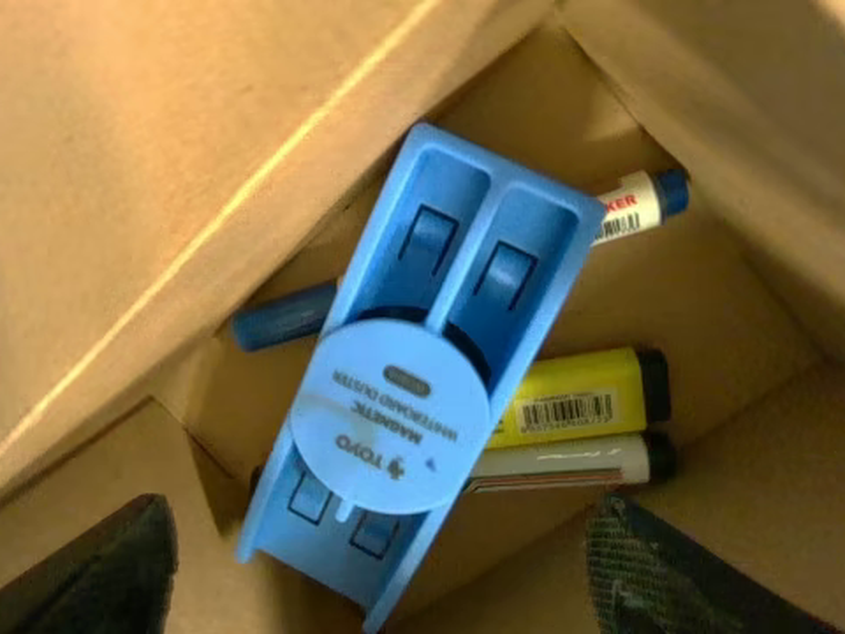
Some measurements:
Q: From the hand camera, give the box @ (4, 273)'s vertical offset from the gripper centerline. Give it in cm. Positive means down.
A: -3.3
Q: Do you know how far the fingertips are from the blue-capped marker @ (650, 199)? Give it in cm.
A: 11.5
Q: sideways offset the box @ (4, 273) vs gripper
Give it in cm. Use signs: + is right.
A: -7.1
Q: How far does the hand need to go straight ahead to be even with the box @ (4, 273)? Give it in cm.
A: 2.8
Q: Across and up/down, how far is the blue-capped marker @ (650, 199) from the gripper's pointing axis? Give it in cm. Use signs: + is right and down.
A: [7.2, -3.3]
